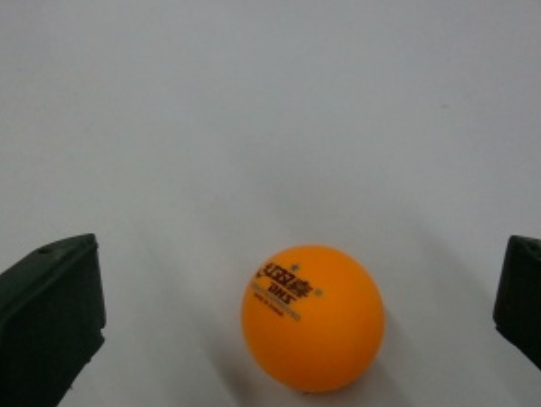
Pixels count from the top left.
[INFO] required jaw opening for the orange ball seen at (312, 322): 4 centimetres
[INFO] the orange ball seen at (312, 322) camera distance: 9 centimetres
